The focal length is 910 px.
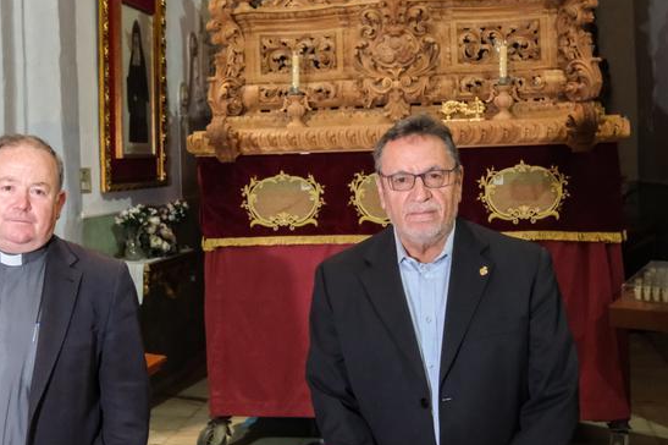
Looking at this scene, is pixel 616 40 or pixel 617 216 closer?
pixel 617 216

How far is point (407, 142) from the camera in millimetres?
2353

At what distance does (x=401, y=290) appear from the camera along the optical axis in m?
2.42

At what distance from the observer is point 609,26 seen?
448 inches

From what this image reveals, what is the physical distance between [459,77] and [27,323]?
377 cm

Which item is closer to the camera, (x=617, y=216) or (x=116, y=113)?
(x=617, y=216)

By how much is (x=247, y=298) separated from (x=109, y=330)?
304 cm

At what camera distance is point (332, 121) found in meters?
5.44

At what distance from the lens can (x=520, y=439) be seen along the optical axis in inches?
94.0

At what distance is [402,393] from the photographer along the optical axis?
7.81ft

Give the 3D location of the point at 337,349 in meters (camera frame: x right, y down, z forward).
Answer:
(0.00, 0.34, 2.50)

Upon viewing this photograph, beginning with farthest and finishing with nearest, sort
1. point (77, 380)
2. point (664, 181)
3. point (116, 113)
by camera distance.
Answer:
1. point (664, 181)
2. point (116, 113)
3. point (77, 380)

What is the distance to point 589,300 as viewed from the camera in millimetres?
5166

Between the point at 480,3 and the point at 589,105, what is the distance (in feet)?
3.15

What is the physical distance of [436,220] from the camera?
2.36m

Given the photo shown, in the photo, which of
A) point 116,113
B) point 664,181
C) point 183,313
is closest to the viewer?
point 116,113

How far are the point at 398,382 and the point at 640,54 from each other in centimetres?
950

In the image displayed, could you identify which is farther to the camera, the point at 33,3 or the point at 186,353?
the point at 186,353

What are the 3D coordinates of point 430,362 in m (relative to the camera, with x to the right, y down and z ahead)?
(0.24, 0.35, 2.42)

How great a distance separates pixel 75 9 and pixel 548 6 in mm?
2984

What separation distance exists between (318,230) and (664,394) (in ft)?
10.3

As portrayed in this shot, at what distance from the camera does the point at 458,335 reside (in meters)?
2.36

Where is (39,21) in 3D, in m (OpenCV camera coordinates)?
(-1.84, -1.25, 5.44)
